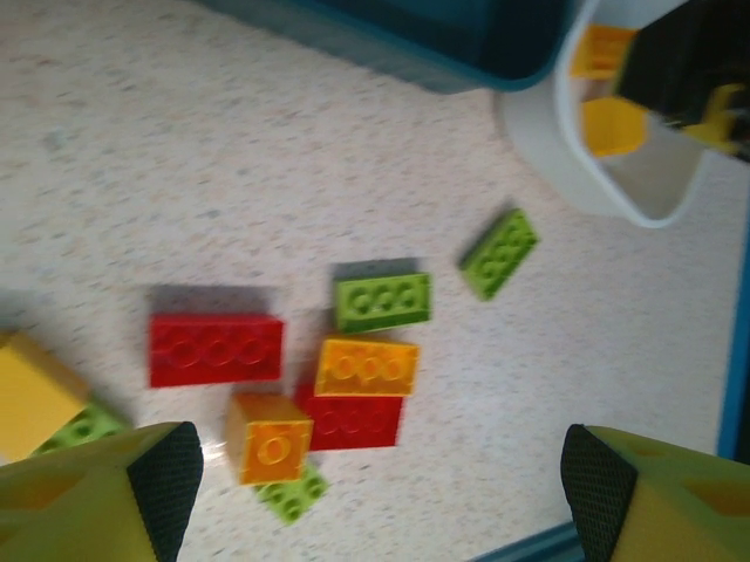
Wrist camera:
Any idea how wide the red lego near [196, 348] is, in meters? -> 0.033
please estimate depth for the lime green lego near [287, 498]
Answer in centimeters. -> 25.0
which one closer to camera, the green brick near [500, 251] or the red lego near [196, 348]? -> red lego
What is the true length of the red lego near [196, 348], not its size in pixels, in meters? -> 0.061
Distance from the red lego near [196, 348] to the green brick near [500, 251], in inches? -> 8.2
